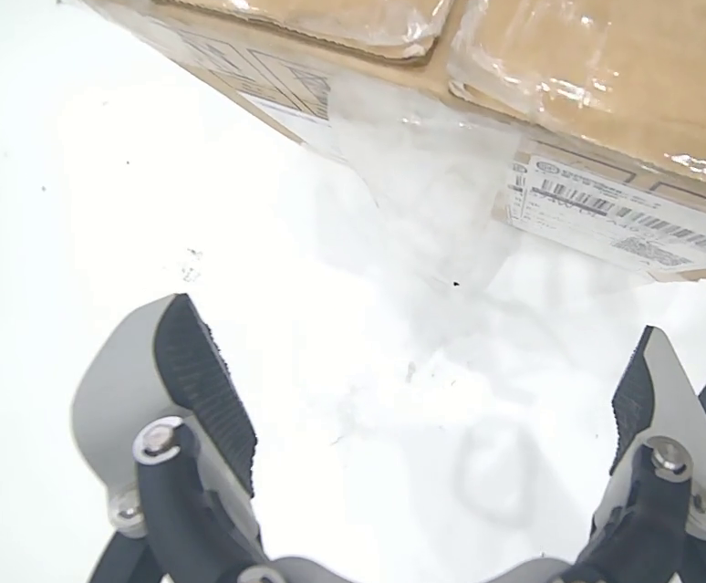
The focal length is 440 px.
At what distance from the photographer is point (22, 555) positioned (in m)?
0.37

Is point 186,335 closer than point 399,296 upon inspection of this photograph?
Yes

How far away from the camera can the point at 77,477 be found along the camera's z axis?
349mm

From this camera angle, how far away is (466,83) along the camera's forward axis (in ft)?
0.30

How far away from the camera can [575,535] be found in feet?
0.78

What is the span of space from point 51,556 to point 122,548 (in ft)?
1.26

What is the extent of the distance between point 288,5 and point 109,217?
0.918ft

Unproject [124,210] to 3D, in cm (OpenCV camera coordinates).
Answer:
(-16.1, -5.7, 33.2)

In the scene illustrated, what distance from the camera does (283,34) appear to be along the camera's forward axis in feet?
0.36

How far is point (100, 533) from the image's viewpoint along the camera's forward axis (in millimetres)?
344

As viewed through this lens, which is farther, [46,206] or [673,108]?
[46,206]

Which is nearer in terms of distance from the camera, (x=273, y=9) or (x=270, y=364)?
(x=273, y=9)

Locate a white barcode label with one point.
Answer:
(620, 216)

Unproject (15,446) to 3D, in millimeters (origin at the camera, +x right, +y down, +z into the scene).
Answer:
(-267, 123, 367)

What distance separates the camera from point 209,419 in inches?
3.73

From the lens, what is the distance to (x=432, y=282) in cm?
26.5

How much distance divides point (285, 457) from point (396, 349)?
0.350 feet

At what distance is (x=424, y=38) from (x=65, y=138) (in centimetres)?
34.4
